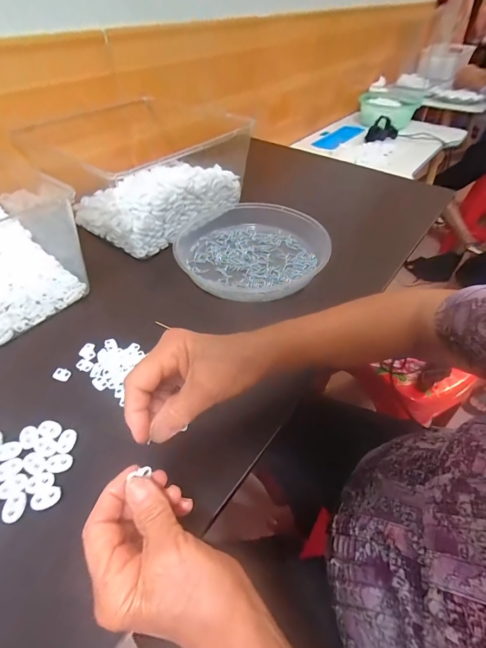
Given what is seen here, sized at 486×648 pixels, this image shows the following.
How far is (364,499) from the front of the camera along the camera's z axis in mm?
346

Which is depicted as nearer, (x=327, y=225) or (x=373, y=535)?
(x=373, y=535)

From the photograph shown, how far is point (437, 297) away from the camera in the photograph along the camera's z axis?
0.321m

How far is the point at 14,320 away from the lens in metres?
0.406

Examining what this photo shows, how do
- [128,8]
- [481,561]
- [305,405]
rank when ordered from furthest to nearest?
[128,8], [305,405], [481,561]

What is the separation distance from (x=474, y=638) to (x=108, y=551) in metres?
0.229

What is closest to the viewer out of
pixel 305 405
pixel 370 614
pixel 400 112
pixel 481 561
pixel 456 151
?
pixel 481 561

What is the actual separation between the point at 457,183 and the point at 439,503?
222.2 cm

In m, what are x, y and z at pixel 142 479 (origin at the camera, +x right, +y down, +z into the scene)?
(-0.071, 0.109, 0.223)

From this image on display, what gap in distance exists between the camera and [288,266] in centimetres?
49.7

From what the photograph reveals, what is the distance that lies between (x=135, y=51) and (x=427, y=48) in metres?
1.863

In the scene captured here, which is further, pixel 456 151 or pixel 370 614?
pixel 456 151

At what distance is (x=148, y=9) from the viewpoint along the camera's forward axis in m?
0.941

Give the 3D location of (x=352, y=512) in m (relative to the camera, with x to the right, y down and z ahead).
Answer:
(0.121, 0.208, 0.352)

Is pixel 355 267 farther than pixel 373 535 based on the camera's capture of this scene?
Yes

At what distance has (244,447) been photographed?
20.37 inches

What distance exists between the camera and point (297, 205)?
3.335 ft

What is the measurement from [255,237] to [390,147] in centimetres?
93.9

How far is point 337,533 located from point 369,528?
0.064 metres

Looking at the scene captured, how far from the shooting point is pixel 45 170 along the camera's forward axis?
0.577 meters

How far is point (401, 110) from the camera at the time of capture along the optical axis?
4.302 feet

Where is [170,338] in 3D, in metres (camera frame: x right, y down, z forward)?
(-0.054, 0.011, 0.238)

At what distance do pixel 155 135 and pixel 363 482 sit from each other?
82.4 centimetres
